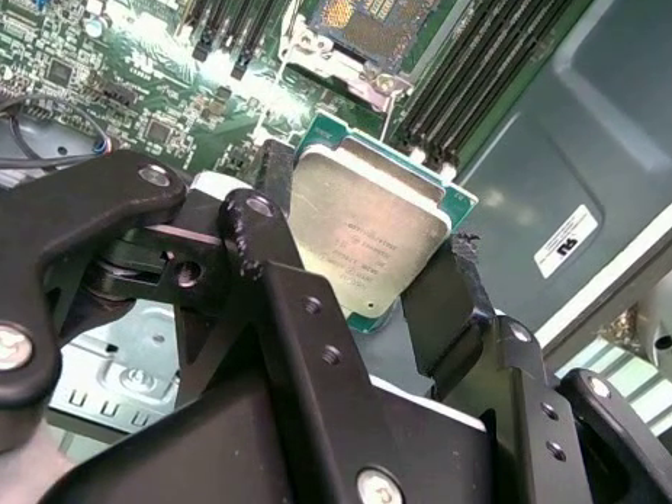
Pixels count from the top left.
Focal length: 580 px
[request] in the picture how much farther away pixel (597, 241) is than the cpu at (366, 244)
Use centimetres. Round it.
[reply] 6 centimetres
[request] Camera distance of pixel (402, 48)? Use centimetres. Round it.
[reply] 29 centimetres
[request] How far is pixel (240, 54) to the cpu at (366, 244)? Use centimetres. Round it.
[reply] 18 centimetres
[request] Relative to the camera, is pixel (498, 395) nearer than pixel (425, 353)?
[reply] Yes
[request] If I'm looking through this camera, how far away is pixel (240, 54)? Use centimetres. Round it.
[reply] 29 centimetres
